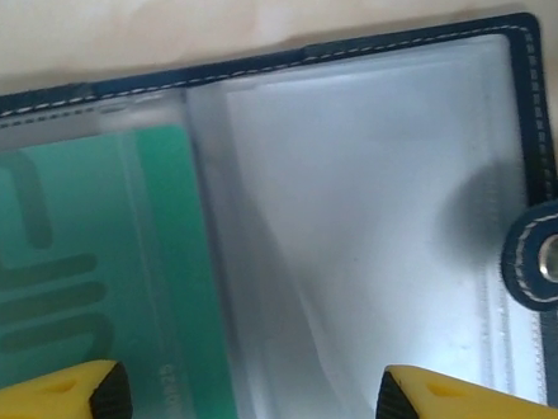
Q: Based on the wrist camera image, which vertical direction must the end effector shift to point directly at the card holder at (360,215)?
Up, in the camera frame.
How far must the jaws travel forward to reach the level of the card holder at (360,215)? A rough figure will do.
Around 3 centimeters to go.
